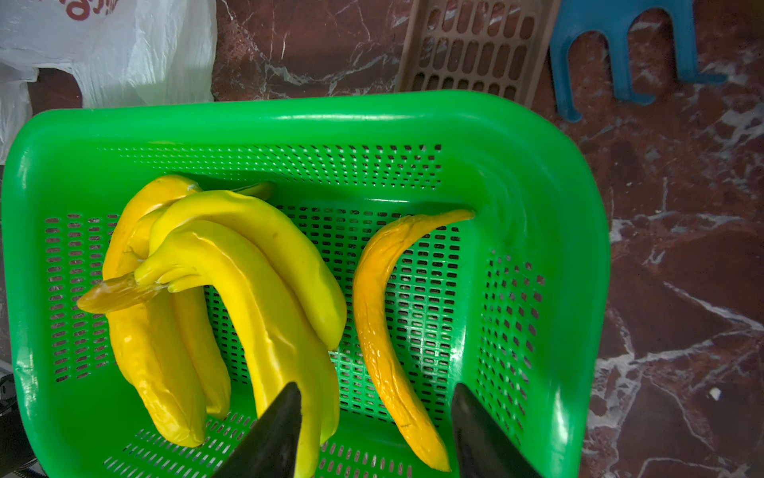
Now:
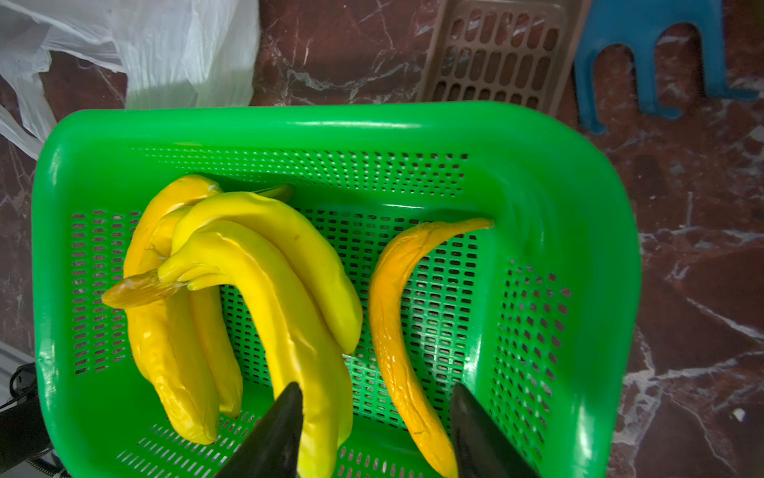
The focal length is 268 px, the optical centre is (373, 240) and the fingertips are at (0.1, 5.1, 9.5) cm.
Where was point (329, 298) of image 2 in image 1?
[310, 295]
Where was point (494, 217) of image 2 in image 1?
[475, 208]
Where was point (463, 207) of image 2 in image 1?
[445, 199]
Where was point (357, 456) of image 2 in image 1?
[347, 451]
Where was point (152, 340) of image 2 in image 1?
[134, 344]
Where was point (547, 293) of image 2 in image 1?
[524, 282]
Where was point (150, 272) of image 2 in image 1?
[127, 275]
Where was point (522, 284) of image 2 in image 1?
[502, 274]
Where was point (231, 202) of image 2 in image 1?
[208, 201]
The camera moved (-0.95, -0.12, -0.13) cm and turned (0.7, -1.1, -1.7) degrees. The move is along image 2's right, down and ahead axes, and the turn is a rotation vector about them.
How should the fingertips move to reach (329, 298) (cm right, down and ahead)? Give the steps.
Match in image 1: (310, 295)
Lens distortion: small
Without the rotation = (310, 295) rotated by (-0.7, 1.1, 1.7) degrees = (314, 296)
Disparity in x = 314 - 329 = -15 px
Pixels from centre = 314 - 373 = -59 px
Depth = (focal length × move right - pixels from centre × move ahead) / disparity = (268 × (-0.95) - (-59) × (-0.13)) / (-15) = (-254.6 - 7.67) / (-15) = -262.27 / (-15) = 17.5 cm
Right of the camera ≈ -2.9 cm
Down from the camera ≈ 3.5 cm
From the fingertips = (right, down, depth) - fingertips = (-2.9, 3.5, 17.5) - (0.1, 5.1, 9.5) = (-3.0, -1.6, 8.0) cm
Is that point where the fingertips would close? no
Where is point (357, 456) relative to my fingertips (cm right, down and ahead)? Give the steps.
Match in image 1: (347, 451)
Lens distortion: small, but non-square pixels can throw off triangulation
Depth ≈ 21.6 cm
Right of the camera ≈ -1.2 cm
Down from the camera ≈ 16.2 cm
From the fingertips = (right, down, depth) - fingertips = (-1.2, 16.2, 21.6) - (0.1, 5.1, 9.5) = (-1.3, 11.1, 12.1) cm
Is that point where the fingertips would close? no
